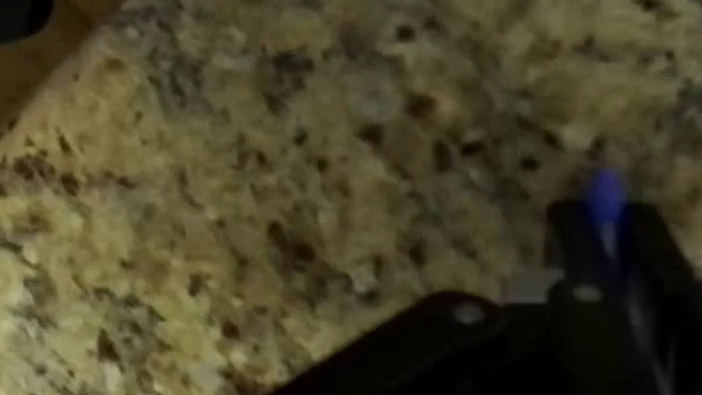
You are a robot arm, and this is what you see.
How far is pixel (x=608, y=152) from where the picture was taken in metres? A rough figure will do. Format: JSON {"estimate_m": 0.16}
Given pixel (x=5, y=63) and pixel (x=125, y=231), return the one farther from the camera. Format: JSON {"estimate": "pixel (x=5, y=63)"}
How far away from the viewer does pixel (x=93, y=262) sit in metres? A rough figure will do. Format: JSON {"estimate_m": 0.21}
